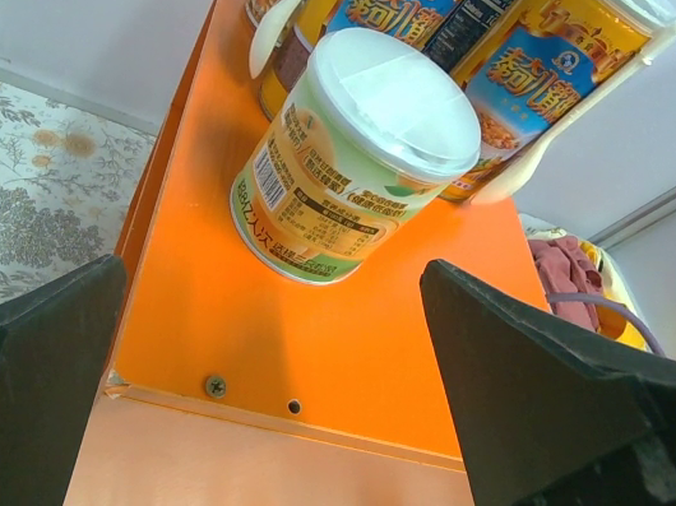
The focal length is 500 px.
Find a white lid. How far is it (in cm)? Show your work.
Location: (399, 107)
Edges: (317, 45), (475, 162)
Size in pixels = √((475 − 317)² + (162 − 45)²) = 197 px
Real size ≈ 7.3 cm
Distance = focal length × real size / size in pixels = 500 × 7.3 / 197 = 18.5 cm
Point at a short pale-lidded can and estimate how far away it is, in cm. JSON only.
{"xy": [374, 130], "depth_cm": 16.5}
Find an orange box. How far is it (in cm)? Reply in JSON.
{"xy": [343, 347], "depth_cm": 21.3}
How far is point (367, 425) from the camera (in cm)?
19.6
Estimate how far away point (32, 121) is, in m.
0.64
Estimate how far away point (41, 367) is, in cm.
10.2
